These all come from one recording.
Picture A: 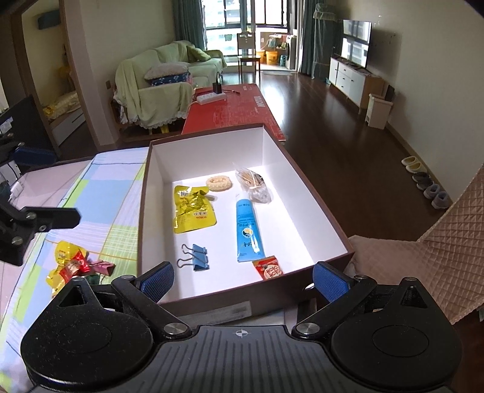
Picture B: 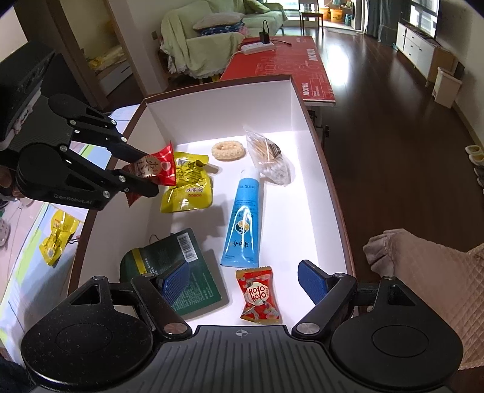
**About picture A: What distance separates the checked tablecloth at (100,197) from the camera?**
~19.5 inches

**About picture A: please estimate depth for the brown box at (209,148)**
~18.6 inches

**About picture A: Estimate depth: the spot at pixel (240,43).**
~141.3 inches

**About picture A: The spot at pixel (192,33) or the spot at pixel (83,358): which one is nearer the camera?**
The spot at pixel (83,358)

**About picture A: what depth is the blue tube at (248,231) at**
~15.4 inches

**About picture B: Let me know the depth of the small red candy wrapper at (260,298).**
~9.0 inches

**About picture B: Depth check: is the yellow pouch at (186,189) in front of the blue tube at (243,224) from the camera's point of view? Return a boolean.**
False

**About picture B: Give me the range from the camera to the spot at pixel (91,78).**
~83.3 inches

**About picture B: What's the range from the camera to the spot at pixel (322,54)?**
~90.9 inches

